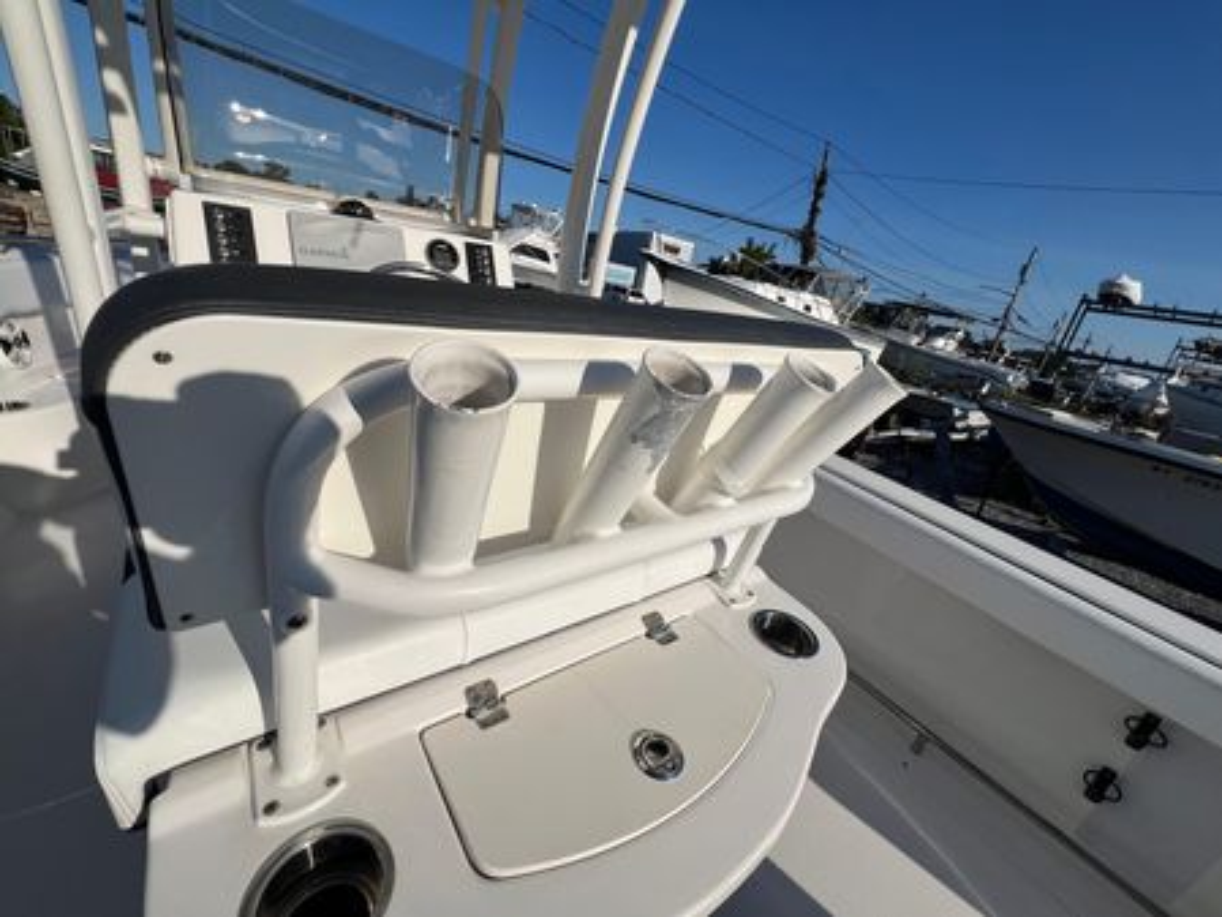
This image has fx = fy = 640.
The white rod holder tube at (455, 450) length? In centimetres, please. about 24.4 centimetres
